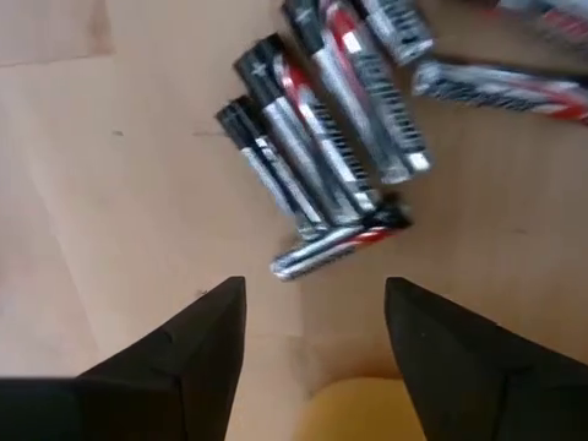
Q: Compute the depth of point <576, 114> in camera coordinates. (in m)
A: The camera sees point <576, 114> at a depth of 0.085 metres.
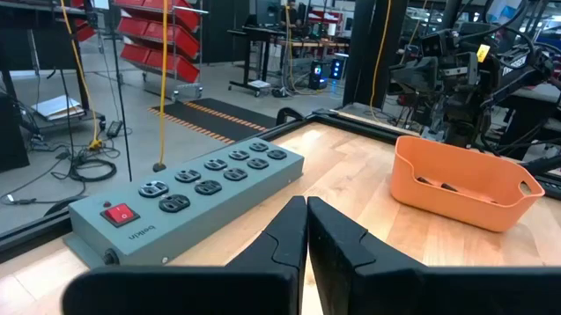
Q: Compute the depth of point <120, 36> in camera coordinates. (in m)
A: The camera sees point <120, 36> at a depth of 3.987 metres.
